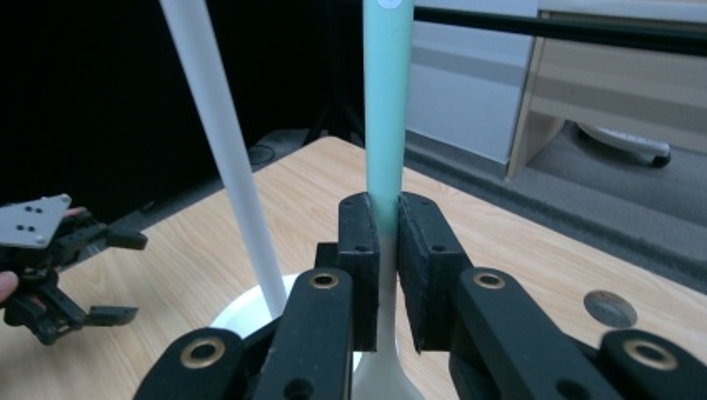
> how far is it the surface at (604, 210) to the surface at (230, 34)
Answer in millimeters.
1598 mm
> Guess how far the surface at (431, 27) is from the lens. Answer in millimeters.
1460 mm
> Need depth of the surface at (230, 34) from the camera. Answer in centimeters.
144.3 cm
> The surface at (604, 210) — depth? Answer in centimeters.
134.9 cm
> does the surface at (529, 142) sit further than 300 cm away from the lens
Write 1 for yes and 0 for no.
0
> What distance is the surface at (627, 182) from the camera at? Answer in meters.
1.468 m
